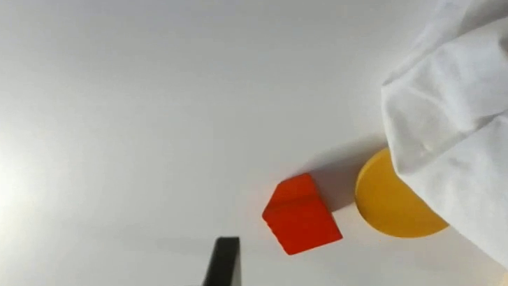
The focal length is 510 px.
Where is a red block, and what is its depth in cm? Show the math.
Location: (297, 216)
Opposite edges: (279, 183), (314, 248)
Size in the image = √((314 − 279)² + (248 − 183)²) = 74 px
Actual size ≈ 4.9 cm
Distance from the camera = focal length × actual size ÷ size in the image = 510 × 4.9 ÷ 74 = 33.8 cm
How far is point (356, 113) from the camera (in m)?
0.318
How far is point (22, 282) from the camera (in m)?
0.440
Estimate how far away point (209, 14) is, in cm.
28.7
